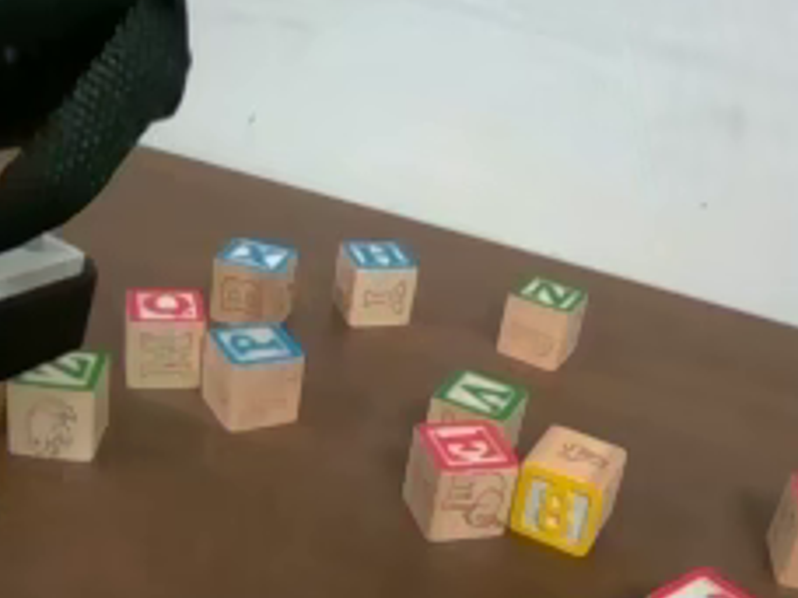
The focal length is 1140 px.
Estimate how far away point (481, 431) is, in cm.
40.9
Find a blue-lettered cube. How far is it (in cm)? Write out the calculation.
Location: (253, 354)
Edges: (253, 326), (253, 428)
Size in pixels = 428 - 326 = 102 px
Real size: about 4.0 cm
Distance from the camera = focal length * real size / size in pixels = 1140 * 4.0 / 102 = 44.7 cm
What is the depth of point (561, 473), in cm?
39.8
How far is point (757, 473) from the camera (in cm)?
47.4
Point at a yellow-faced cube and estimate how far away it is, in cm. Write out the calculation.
Location: (575, 470)
Edges: (547, 540), (587, 436)
Size in pixels = sqrt((587 - 547)^2 + (540 - 436)^2) = 111 px
Real size: about 4.0 cm
Distance from the camera = focal length * real size / size in pixels = 1140 * 4.0 / 111 = 41.1 cm
